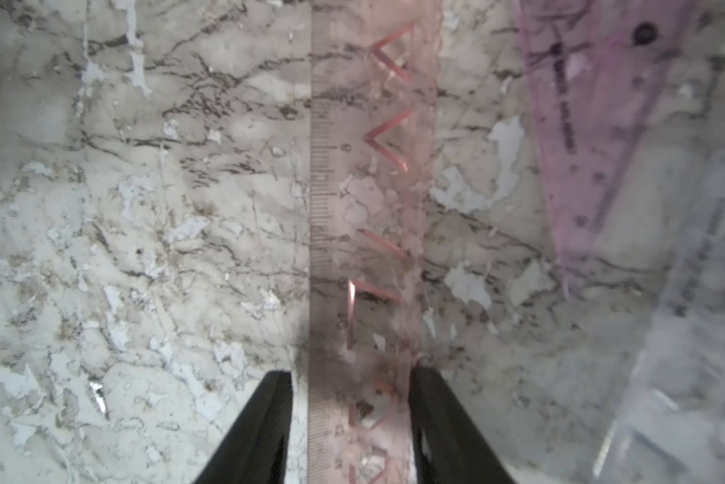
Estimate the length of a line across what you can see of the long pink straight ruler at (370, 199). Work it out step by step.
True size ≈ 3.1 cm
Endpoints: (310, 199), (426, 200)
Size in pixels = √((426 − 310)² + (200 − 199)²) = 116 px
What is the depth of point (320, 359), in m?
0.10
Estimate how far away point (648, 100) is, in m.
0.07
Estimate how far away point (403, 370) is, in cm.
9.8
